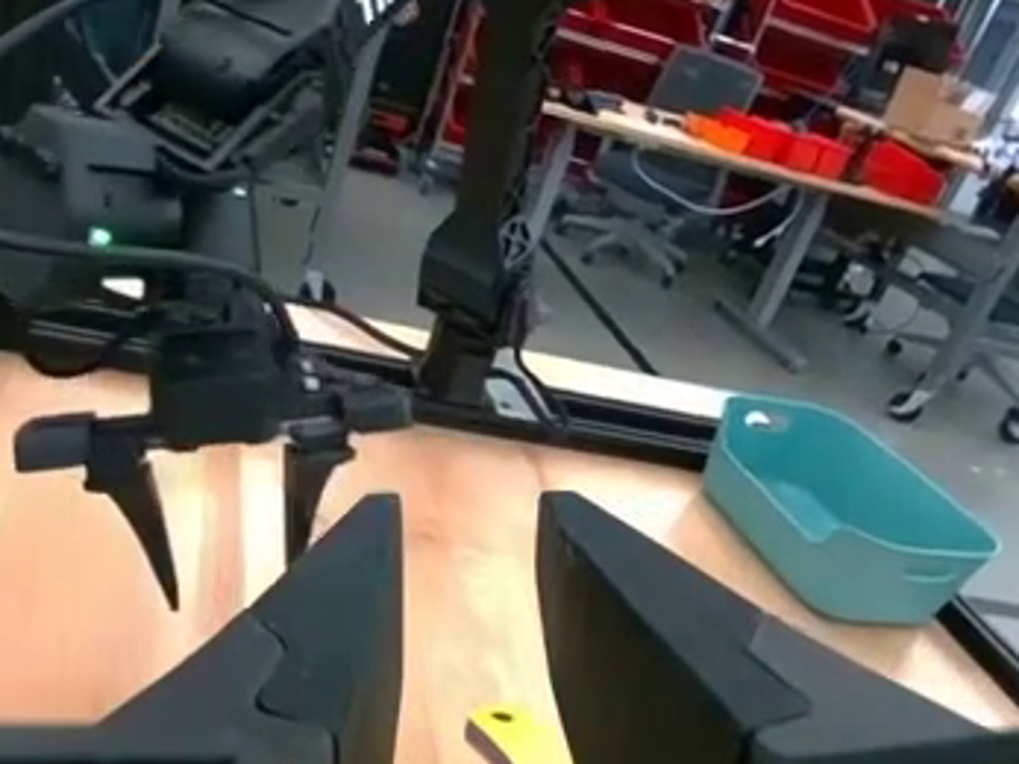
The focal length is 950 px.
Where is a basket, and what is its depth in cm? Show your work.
Location: (876, 548)
Opposite edges: (724, 421), (942, 604)
Apparent size = sqrt((942 - 724)**2 + (604 - 421)**2) = 285 px
Actual size ~ 20.5 cm
Distance = focal length * actual size / apparent size = 950 * 20.5 / 285 = 68.3 cm
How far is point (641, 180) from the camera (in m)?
3.990
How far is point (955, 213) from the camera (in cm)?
350.5
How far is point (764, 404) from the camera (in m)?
0.801
